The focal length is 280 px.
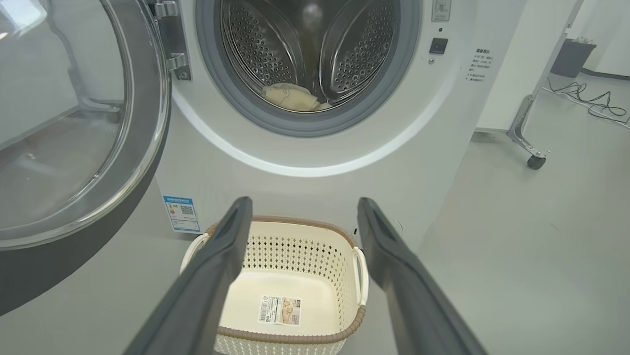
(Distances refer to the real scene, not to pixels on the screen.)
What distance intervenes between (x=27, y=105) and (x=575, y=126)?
6.695 feet

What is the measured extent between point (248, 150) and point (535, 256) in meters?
0.75

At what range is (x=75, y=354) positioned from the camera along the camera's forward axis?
1.477ft

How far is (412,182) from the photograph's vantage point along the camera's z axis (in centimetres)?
52.8

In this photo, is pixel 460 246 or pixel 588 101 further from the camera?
pixel 588 101

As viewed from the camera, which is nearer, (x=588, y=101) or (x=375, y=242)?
(x=375, y=242)

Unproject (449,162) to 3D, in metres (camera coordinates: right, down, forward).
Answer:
(0.237, -0.027, 0.497)

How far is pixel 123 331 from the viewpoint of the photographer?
48.9cm

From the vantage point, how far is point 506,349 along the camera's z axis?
52.5cm

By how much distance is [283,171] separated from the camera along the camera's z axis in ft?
1.74

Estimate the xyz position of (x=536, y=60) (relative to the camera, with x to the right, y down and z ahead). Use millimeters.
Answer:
(811, -427, 998)

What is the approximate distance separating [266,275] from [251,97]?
1.221 ft

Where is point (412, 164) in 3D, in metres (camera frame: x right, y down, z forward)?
(0.173, -0.023, 0.503)

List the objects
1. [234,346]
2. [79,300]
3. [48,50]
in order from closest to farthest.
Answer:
[48,50] → [234,346] → [79,300]

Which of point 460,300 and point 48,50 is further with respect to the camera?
point 460,300

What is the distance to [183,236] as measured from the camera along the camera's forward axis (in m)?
0.68

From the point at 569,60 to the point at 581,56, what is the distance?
0.09 m

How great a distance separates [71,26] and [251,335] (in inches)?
15.94

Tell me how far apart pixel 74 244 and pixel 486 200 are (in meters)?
1.00

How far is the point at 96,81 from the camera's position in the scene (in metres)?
0.28

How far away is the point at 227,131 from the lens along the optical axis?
1.630 ft

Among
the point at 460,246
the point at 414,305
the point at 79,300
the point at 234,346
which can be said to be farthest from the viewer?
the point at 460,246

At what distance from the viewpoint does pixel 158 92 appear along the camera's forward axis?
0.30 metres
